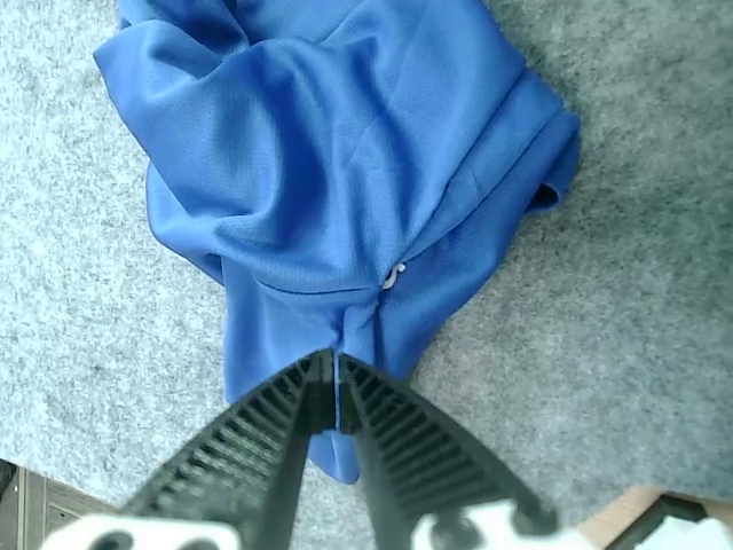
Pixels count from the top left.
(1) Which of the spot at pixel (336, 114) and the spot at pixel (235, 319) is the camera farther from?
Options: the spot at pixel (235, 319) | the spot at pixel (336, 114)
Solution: the spot at pixel (235, 319)
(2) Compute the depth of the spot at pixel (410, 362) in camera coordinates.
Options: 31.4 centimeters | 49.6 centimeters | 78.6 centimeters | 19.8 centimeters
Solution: 19.8 centimeters
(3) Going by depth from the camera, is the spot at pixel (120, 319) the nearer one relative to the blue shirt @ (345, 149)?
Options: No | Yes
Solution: No
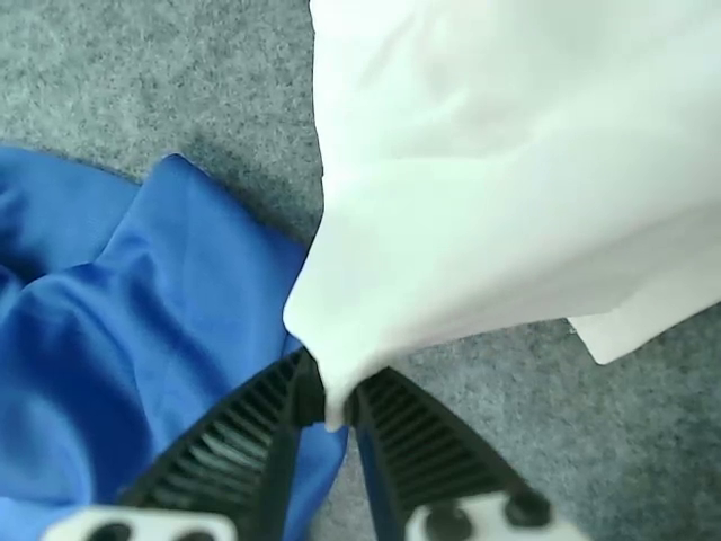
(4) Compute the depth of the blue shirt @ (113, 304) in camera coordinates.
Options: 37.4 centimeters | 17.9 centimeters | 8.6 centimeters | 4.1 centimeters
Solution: 17.9 centimeters
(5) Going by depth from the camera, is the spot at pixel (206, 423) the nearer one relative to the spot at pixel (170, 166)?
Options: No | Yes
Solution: Yes
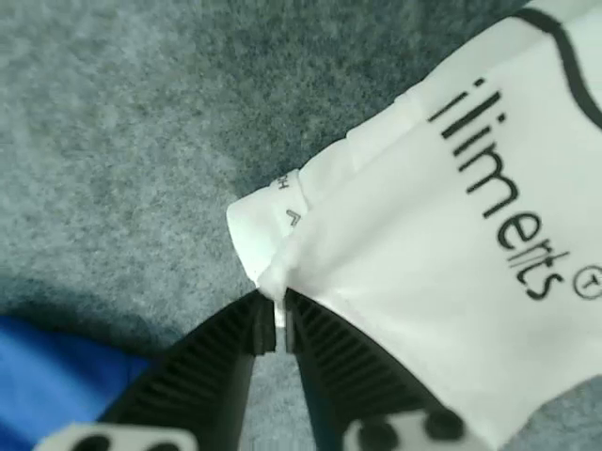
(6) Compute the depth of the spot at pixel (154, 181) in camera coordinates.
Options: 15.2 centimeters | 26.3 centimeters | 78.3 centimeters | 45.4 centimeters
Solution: 15.2 centimeters
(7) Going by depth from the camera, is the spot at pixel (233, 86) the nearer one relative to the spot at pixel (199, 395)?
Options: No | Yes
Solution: No
